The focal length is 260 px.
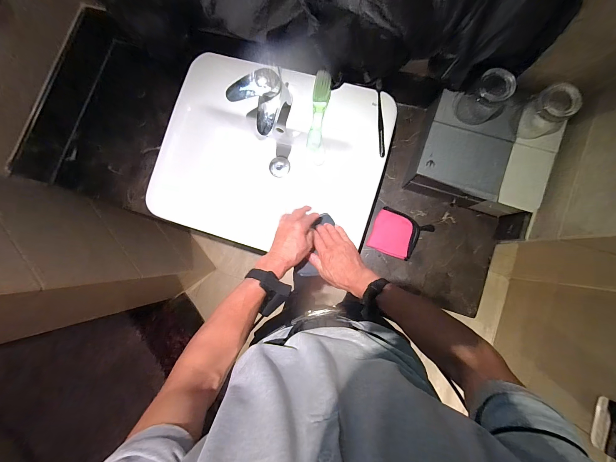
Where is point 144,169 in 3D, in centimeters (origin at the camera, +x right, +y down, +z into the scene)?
(-47.8, -17.9, 76.4)

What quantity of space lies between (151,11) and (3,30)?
0.365 m

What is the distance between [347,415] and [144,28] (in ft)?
2.724

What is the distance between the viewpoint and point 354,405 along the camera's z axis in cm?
23.9

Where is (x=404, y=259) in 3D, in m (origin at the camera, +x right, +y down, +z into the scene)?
(0.237, 0.070, 0.640)

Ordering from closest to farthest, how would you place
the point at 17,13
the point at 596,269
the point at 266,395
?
1. the point at 266,395
2. the point at 17,13
3. the point at 596,269

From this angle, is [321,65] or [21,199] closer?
[321,65]

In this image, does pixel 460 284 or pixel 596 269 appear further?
pixel 596 269

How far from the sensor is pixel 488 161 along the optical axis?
0.528 metres

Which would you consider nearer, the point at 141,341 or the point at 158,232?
the point at 158,232

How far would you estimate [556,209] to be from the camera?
19.04 inches

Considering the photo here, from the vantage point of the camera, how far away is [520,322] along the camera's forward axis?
1.079 meters

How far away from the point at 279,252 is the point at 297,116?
391mm

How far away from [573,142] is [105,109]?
3.644 ft

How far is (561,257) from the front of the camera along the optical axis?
0.969 meters

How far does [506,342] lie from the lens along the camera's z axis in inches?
44.12

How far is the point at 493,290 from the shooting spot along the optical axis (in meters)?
1.220

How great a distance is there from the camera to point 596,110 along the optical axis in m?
0.454

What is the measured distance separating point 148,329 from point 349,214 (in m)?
1.174

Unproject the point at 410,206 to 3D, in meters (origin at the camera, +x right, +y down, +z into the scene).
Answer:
(0.259, -0.063, 0.662)

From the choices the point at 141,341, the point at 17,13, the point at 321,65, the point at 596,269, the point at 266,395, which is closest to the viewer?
the point at 266,395

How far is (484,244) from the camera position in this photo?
2.050 ft

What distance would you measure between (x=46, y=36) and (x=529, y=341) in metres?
1.874
